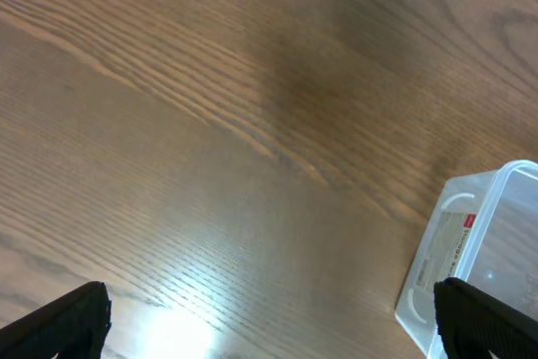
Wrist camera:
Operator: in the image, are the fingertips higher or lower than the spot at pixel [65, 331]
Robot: Higher
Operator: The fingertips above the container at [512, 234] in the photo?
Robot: No
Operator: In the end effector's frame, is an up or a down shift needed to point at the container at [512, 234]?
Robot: Down
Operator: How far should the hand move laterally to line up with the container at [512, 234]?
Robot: Right 25.3 cm
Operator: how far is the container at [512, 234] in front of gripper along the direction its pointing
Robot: 22.0 cm
